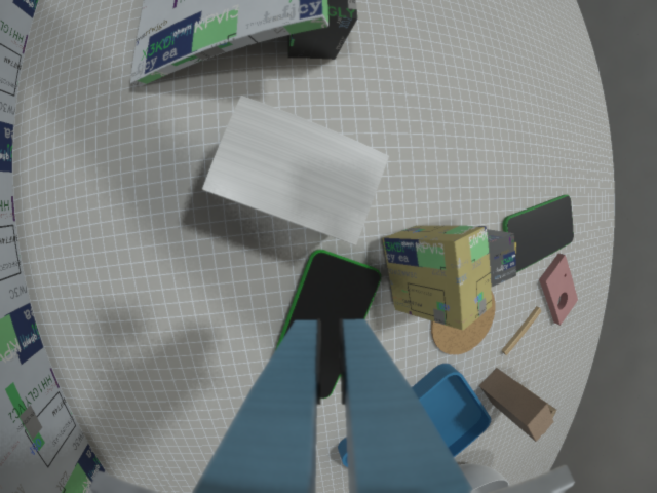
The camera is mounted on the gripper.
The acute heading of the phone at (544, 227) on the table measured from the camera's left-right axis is 15 deg.
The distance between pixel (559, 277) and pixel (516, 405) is 0.19 m.
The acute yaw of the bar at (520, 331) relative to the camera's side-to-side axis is 43 deg.
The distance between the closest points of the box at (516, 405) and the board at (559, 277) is 0.12 m.
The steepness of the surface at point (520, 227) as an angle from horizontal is 0 deg.
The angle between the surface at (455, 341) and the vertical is 90 deg.
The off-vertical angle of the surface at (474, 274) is 71 deg.
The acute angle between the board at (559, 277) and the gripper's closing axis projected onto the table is 52 deg.
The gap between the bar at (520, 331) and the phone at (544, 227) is 0.07 m.
